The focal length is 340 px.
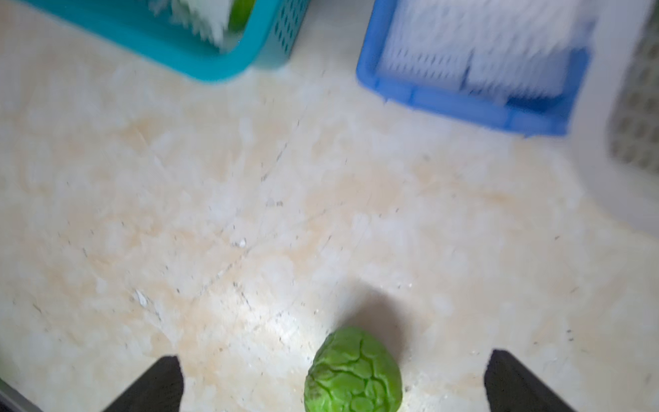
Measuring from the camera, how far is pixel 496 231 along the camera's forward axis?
0.813 feet

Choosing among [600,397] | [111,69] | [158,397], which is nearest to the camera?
[158,397]

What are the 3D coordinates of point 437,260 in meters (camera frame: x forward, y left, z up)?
(0.258, -0.082, -0.038)

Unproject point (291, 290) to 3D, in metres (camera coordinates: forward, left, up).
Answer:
(0.287, 0.032, -0.066)

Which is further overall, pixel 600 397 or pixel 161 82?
pixel 161 82

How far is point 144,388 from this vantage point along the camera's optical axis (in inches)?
3.31

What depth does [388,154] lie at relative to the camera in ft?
0.867

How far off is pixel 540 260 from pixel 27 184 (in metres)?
0.491

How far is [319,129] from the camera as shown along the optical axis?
0.909ft

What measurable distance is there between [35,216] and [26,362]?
145 millimetres

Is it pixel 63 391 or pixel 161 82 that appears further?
pixel 63 391

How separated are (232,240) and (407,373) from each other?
0.176m

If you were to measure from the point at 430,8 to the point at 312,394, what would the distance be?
221mm

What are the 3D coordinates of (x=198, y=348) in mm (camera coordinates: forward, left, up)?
(311, 119, -120)

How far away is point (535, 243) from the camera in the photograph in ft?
0.795

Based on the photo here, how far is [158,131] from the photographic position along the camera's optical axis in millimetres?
315

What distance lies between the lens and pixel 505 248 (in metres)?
0.247

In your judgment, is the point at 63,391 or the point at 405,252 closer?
the point at 405,252

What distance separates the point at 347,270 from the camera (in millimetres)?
275

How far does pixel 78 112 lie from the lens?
337 mm

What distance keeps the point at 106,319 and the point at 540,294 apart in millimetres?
384

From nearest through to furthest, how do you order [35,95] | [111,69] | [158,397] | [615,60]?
[158,397], [615,60], [111,69], [35,95]

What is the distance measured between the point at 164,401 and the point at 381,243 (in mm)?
197
